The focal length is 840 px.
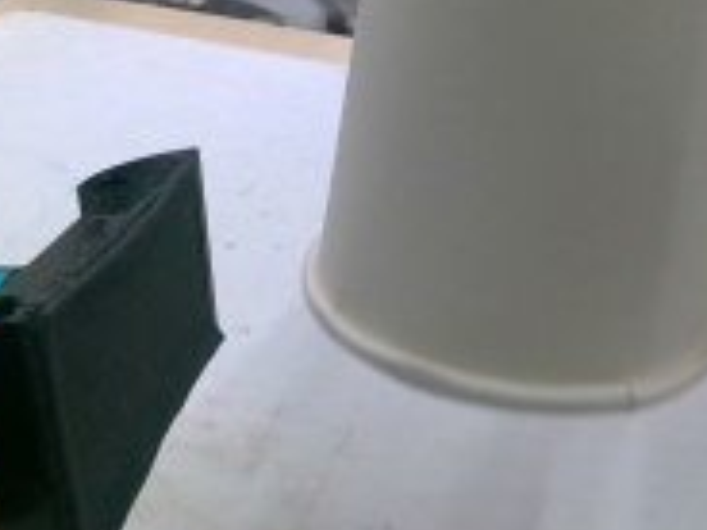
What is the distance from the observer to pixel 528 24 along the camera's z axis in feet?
0.318

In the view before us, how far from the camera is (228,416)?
261 millimetres

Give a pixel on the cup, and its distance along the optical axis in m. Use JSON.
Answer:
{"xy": [539, 78], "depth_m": 0.099}

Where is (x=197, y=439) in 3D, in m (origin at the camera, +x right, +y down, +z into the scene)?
(-0.044, 0.050, 0.252)

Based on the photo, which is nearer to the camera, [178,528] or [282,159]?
[178,528]

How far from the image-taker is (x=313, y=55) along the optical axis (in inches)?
21.55

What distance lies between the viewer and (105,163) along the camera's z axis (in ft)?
1.307

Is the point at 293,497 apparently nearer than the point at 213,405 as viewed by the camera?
Yes

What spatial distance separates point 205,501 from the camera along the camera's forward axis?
0.233m

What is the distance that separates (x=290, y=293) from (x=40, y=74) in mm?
265

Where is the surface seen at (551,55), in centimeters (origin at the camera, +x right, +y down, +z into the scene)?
(2.4, -2.5, 9.8)

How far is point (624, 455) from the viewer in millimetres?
249

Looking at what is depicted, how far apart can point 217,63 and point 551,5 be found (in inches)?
17.92

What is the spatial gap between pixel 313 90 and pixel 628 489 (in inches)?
12.70

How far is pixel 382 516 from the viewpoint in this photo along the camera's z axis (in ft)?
0.751

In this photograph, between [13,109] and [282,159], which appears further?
[13,109]

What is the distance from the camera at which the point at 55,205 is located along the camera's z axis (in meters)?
0.365

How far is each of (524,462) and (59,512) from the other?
199 millimetres
